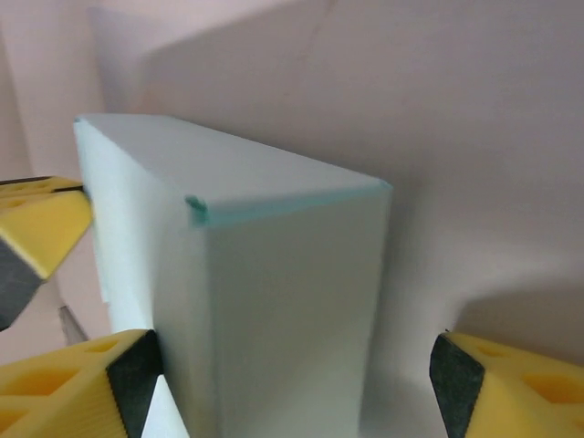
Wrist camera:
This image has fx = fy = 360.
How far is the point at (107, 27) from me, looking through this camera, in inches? About 8.4 inches.
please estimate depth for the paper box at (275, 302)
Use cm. Somewhere near 7.1 centimetres.
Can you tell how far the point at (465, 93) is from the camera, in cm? Somewhere near 7.9 centimetres.
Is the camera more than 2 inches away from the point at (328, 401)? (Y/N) Y.
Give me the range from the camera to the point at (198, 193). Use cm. Somewhere near 6.3 centimetres.
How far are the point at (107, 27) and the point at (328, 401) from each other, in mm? About 236 millimetres, straight-line.
